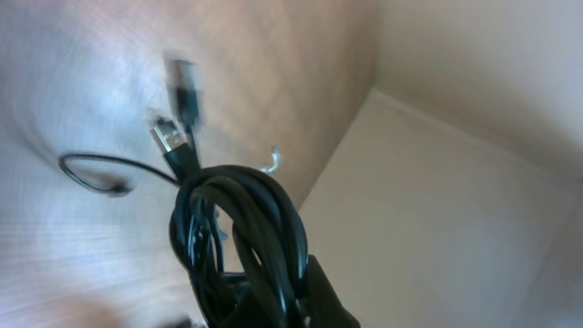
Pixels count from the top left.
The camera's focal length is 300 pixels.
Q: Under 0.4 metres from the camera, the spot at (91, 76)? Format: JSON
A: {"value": true}
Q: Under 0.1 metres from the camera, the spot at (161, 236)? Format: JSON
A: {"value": false}
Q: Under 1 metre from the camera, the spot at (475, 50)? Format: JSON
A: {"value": true}
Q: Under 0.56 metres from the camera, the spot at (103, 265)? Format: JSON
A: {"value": true}
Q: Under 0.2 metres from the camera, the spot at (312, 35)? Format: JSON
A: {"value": false}
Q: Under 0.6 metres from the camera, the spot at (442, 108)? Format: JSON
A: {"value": false}
